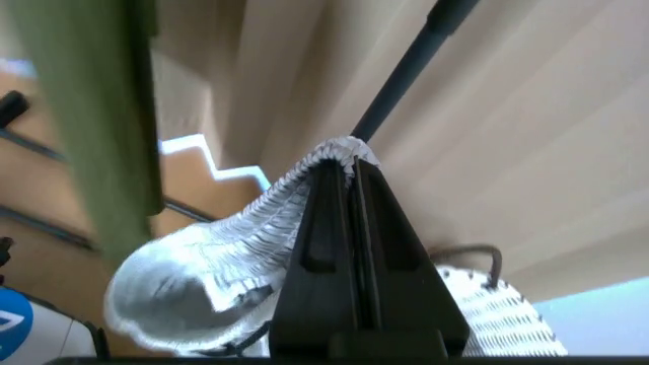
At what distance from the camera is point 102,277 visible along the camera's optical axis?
2.315 feet

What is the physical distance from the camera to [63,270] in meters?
0.679

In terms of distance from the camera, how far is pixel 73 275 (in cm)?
68.2

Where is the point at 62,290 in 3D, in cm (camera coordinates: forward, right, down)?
(66.4, -52.3, 21.8)

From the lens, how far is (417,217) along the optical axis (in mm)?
881

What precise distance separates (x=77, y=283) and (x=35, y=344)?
0.268 meters

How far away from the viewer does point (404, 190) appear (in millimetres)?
813

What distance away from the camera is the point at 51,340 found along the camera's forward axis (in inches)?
17.86

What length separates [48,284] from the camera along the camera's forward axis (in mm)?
660

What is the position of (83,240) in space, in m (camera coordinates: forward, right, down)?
(0.715, -0.516, 0.127)

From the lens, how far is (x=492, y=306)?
569mm

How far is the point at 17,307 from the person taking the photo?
44.7 cm

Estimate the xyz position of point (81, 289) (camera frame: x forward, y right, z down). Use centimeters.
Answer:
(67.8, -49.4, 22.0)
